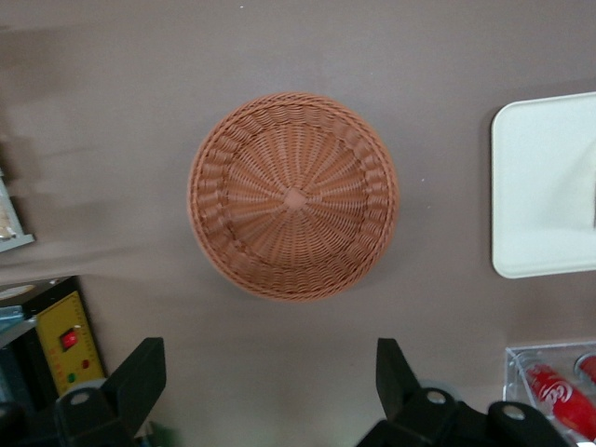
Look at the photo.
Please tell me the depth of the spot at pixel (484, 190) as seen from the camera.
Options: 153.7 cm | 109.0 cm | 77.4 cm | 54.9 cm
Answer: 54.9 cm
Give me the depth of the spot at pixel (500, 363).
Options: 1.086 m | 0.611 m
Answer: 0.611 m
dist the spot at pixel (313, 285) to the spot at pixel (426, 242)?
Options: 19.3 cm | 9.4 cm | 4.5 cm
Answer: 19.3 cm
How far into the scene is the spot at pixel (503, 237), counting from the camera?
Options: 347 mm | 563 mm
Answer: 563 mm
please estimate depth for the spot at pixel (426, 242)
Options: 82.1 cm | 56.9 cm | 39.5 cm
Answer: 56.9 cm
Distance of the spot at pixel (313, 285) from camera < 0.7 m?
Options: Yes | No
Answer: Yes
